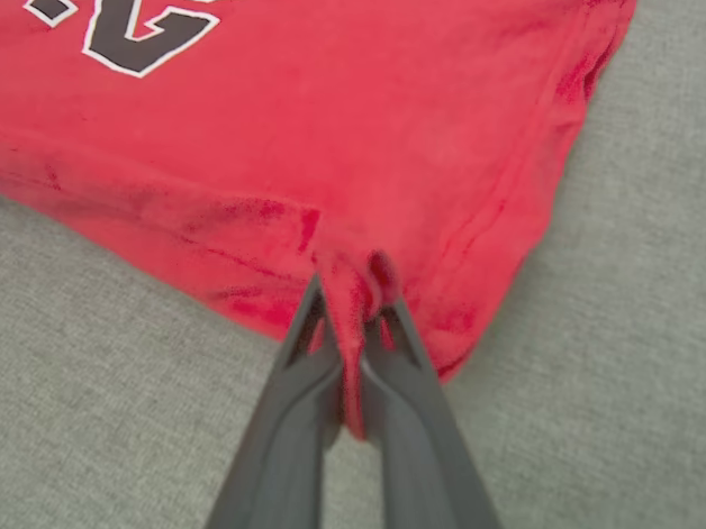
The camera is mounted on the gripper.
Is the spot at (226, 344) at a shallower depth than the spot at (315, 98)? Yep
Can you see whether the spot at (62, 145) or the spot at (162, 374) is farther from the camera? My answer is the spot at (62, 145).
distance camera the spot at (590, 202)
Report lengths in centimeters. 17.4 centimeters, roughly.
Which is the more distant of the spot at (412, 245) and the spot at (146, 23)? The spot at (146, 23) is the more distant one.
